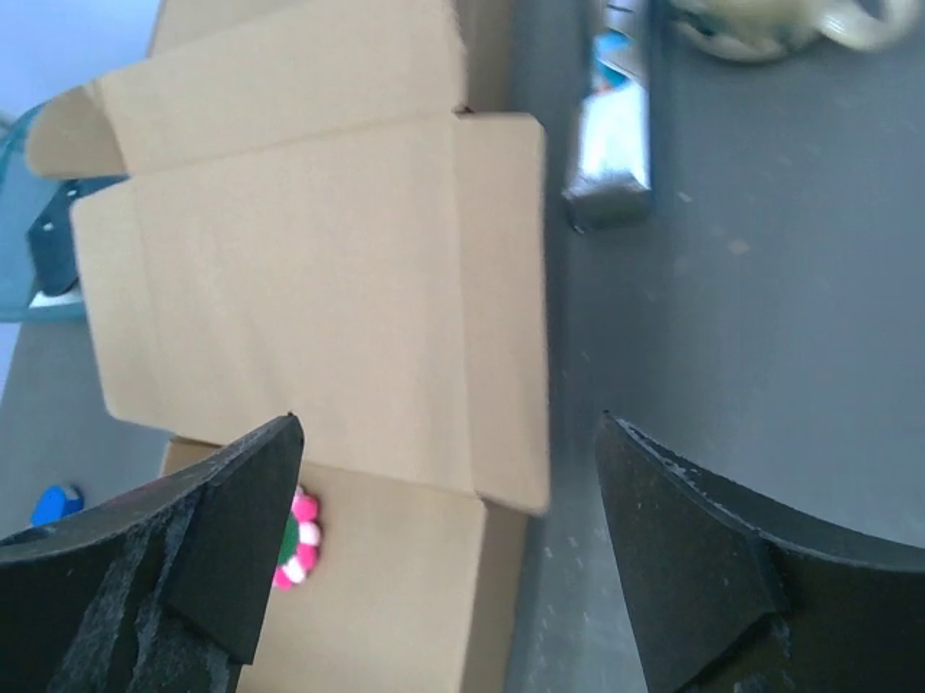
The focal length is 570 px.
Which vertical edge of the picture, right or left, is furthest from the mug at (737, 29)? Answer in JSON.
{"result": "left"}

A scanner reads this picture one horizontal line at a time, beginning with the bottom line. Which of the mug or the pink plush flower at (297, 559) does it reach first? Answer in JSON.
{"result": "the pink plush flower"}

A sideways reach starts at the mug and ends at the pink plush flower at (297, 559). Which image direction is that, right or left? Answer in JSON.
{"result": "left"}

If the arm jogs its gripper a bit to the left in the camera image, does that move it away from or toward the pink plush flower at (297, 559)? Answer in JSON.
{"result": "toward"}

